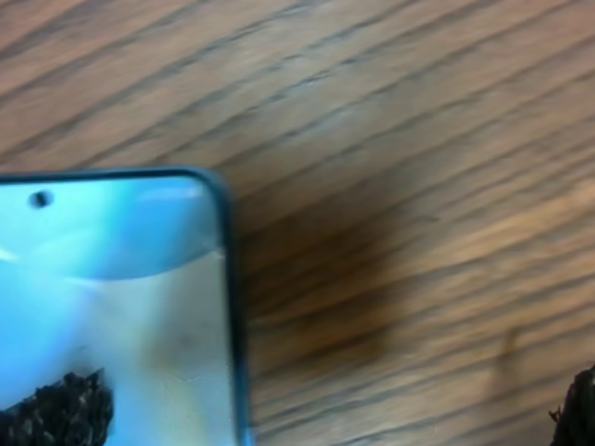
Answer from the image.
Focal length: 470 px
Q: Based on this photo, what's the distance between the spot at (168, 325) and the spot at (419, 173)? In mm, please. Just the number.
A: 70
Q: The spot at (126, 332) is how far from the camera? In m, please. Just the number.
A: 0.112
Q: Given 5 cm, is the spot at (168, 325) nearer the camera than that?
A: no
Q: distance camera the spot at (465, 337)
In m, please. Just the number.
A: 0.115
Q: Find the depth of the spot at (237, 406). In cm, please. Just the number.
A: 11.4
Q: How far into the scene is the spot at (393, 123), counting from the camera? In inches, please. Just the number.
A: 4.4
